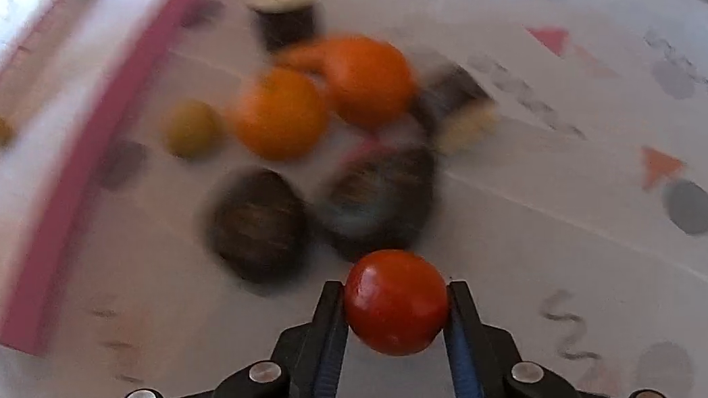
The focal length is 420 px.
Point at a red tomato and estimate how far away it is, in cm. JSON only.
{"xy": [394, 294], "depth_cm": 10.5}
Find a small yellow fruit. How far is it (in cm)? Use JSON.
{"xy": [194, 127], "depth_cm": 17.7}
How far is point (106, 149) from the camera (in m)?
0.18
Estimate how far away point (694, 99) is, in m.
0.19
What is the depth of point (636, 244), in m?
0.16
